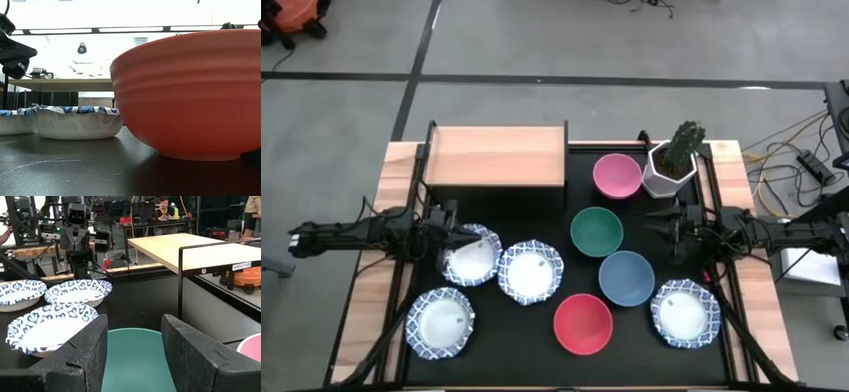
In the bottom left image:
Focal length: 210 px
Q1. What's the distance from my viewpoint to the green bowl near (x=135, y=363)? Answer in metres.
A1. 0.311

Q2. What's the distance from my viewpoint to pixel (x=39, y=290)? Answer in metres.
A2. 0.660

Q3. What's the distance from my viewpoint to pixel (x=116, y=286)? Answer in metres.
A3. 0.717

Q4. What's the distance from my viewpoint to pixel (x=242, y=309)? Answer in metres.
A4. 0.504

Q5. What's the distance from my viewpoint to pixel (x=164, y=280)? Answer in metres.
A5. 0.750

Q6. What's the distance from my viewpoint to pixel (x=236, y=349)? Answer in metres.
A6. 0.373

